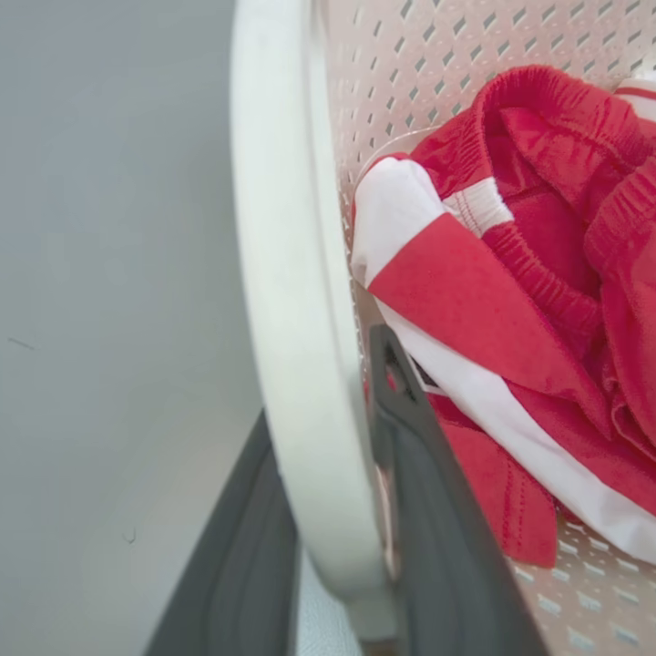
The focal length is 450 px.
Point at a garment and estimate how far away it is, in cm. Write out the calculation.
Position in the image: (573, 262)
Endpoints: (607, 538), (622, 100)
Apparent size = √((622 - 607)² + (538 - 100)²) = 438 px
True size ≈ 14.1 cm
Distance = focal length · true size / apparent size = 450 · 14.1 / 438 = 14.5 cm
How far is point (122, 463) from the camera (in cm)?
20.4
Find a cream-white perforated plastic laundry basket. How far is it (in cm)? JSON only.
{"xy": [358, 71], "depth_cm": 14.5}
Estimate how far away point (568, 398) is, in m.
0.147
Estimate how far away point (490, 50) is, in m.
0.167
